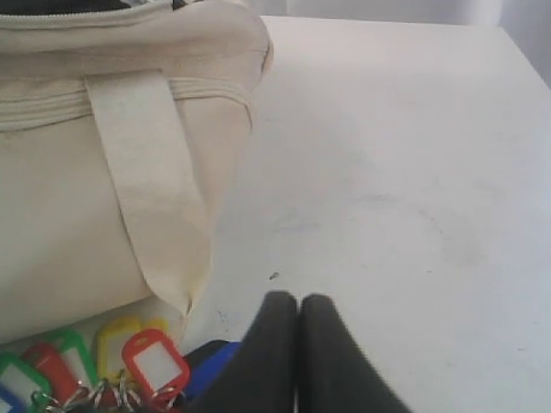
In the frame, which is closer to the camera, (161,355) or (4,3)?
(161,355)

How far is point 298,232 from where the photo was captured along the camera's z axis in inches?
15.42

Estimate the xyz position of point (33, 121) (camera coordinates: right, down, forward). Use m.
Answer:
(-0.117, -0.041, 0.292)

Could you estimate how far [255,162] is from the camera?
455 mm

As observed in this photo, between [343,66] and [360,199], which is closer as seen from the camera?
[360,199]

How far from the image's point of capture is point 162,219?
29.0 centimetres

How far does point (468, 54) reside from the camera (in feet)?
2.07

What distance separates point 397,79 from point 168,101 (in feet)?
1.11

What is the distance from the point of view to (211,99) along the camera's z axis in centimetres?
30.4

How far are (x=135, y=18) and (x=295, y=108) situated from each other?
0.822ft

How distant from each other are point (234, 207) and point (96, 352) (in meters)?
0.14

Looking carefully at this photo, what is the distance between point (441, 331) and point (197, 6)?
8.75 inches

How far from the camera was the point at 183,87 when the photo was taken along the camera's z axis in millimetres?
304

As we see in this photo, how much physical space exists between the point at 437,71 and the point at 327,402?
56.4 cm

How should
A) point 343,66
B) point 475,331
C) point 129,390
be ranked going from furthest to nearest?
point 343,66 > point 475,331 > point 129,390

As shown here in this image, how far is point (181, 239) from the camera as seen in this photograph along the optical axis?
0.29m

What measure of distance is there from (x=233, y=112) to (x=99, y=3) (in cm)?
17.4

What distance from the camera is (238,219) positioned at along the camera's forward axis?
40.1cm

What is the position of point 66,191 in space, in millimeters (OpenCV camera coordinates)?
(-97, -7, 282)

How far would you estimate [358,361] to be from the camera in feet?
0.30

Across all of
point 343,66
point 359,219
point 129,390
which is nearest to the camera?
point 129,390

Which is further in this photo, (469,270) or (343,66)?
(343,66)

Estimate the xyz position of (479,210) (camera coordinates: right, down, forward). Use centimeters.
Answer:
(14.5, 0.3, 41.6)
